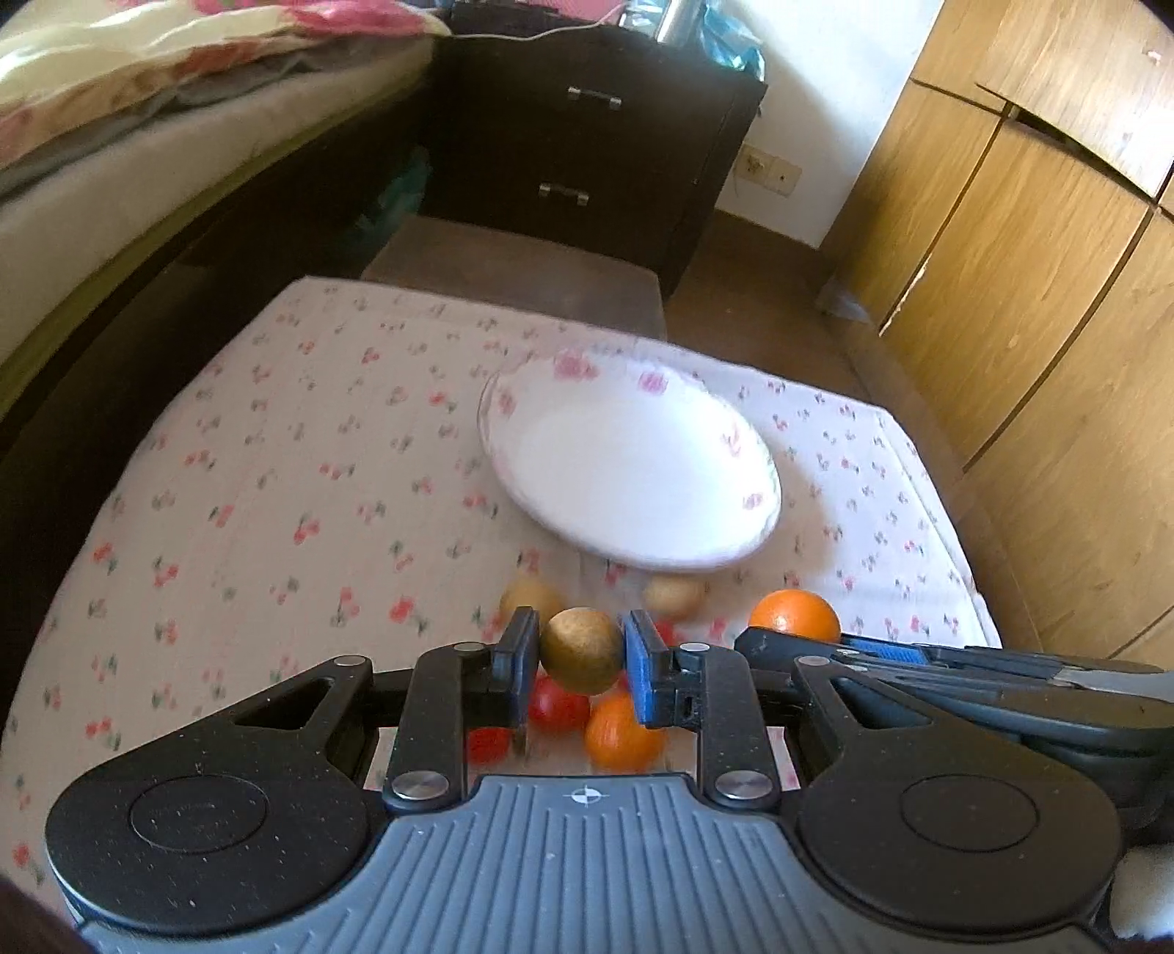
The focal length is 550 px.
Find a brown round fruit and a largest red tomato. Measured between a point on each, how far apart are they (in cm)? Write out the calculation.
Brown round fruit: pixel (580, 647), depth ≈ 14.0 cm
Largest red tomato: pixel (556, 710), depth ≈ 21.1 cm
Offset in the image plane ≈ 4.8 cm
Depth offset = 21.1 - 14.0 = 7.1 cm
Total distance = sqrt(offset in the image plane^2 + depth offset^2) = sqrt(4.8^2 + 7.1^2) = 8.6 cm
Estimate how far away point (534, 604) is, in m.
0.239
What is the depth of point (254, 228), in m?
0.367
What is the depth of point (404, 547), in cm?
26.2
